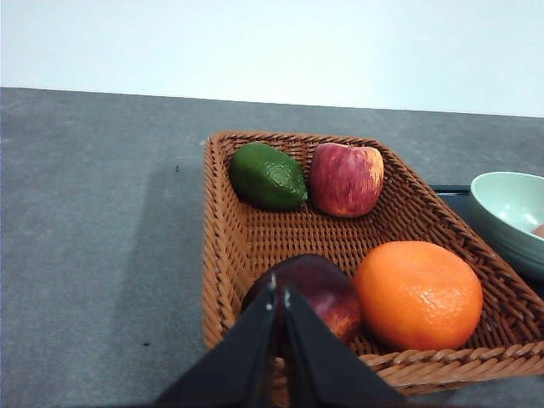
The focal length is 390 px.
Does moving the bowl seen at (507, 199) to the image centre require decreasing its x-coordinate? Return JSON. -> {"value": "yes"}
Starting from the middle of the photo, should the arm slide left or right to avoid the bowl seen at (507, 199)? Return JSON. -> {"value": "left"}
